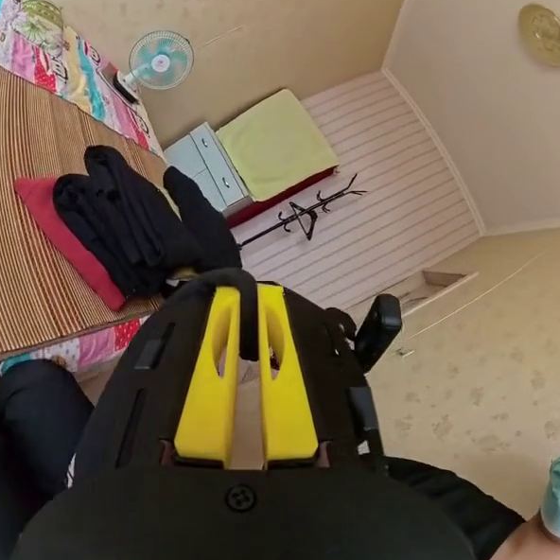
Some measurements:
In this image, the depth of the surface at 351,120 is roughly 2.84 m.
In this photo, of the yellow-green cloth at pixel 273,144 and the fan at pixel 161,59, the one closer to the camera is the fan.
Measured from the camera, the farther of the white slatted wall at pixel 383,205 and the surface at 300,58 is the white slatted wall at pixel 383,205.
